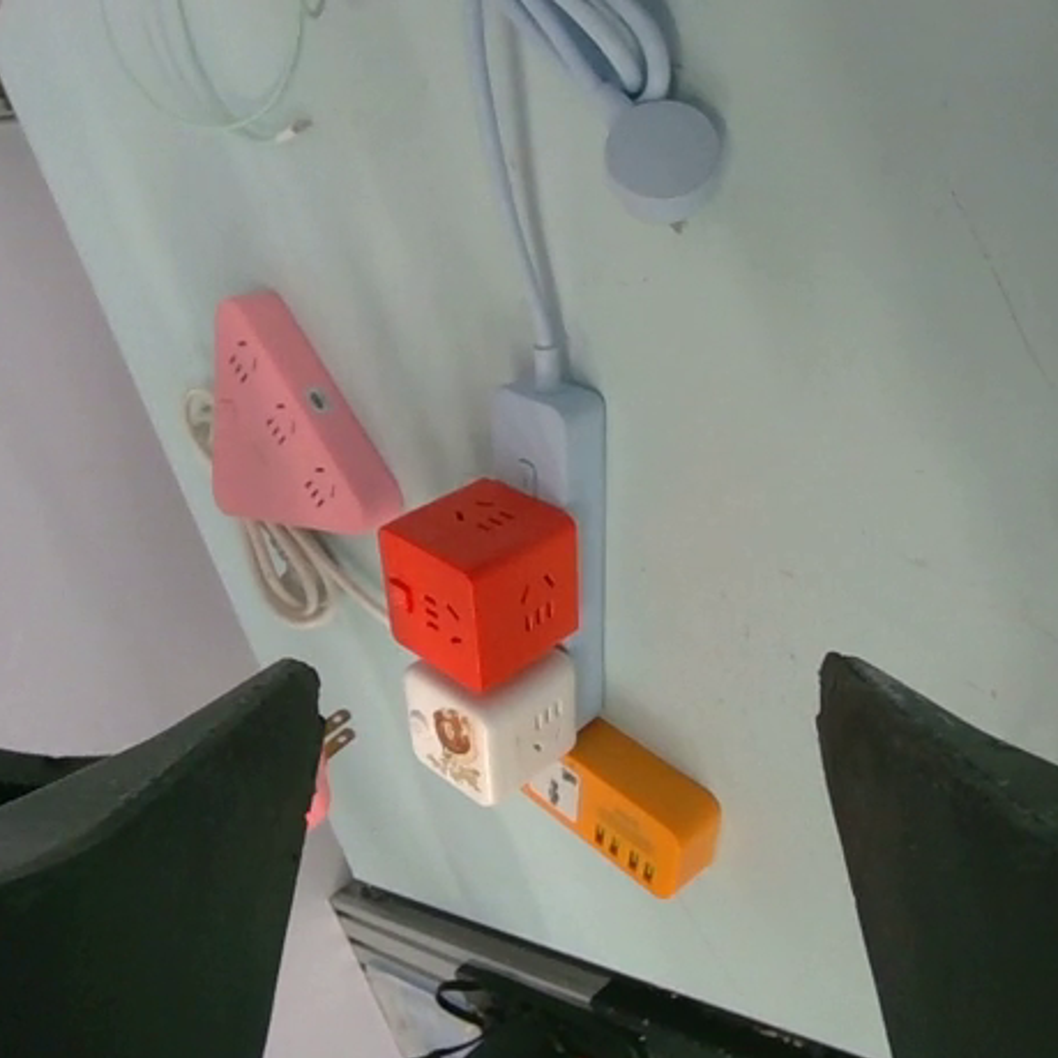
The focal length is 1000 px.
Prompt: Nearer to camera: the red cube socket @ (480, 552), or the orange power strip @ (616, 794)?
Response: the red cube socket

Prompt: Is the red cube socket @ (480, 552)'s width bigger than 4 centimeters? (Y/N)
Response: Y

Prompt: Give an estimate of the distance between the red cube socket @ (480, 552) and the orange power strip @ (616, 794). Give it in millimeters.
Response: Straight line: 146 millimeters.

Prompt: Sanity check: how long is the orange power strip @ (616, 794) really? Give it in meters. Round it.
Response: 0.08 meters or so.

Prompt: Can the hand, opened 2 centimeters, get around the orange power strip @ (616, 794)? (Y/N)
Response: N

